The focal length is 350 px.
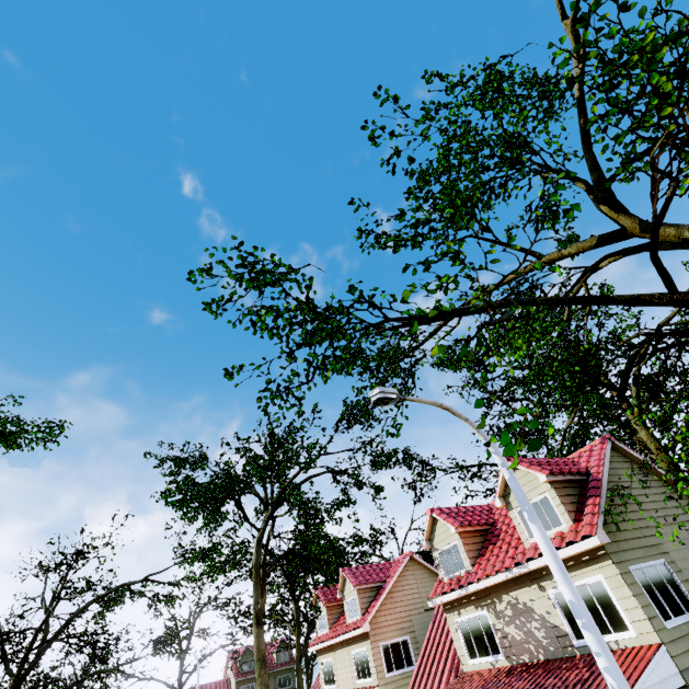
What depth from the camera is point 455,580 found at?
14459 mm

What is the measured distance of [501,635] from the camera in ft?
40.9

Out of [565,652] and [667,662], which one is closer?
[667,662]

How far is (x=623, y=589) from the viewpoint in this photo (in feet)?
31.2

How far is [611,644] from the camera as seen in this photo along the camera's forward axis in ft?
31.4

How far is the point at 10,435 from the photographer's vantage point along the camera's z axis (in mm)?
20895

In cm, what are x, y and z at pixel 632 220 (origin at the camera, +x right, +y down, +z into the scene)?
(796, -343, 967)

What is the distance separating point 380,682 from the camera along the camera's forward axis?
1814cm

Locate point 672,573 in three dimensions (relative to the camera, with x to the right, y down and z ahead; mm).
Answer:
(9779, 6833, 10470)

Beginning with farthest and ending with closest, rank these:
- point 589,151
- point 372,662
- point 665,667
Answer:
1. point 372,662
2. point 589,151
3. point 665,667

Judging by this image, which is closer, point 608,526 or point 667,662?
point 667,662

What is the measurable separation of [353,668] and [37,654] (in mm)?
15973

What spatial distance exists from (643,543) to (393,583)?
50.1 ft

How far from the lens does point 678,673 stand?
829 centimetres

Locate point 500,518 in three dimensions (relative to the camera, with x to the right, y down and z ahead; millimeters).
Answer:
(6957, 7788, 15694)

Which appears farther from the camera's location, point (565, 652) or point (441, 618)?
point (441, 618)

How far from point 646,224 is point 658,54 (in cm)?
506

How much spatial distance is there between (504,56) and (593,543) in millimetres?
25664

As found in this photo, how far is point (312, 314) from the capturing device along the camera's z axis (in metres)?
7.31

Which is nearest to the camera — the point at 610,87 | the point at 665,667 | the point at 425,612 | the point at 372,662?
the point at 610,87

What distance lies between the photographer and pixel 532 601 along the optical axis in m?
11.6

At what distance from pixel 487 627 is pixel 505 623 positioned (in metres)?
0.97

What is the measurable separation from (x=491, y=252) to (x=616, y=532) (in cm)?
1038
